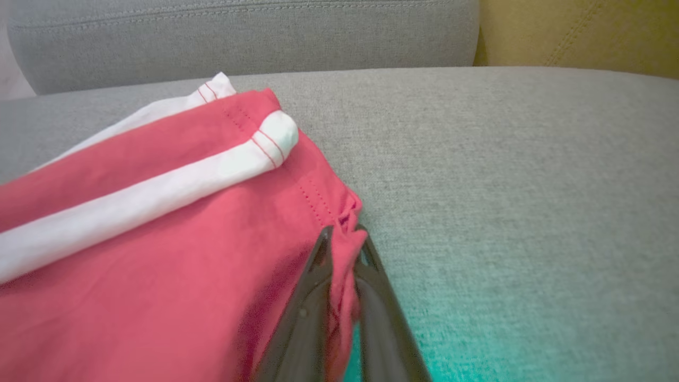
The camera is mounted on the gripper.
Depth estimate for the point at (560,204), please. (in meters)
0.103m
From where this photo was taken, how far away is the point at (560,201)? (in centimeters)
10.4cm
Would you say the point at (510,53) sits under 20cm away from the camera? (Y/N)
N
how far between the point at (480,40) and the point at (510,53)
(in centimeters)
5.1cm
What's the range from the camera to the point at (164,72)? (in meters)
0.283m
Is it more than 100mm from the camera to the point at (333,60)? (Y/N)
Y
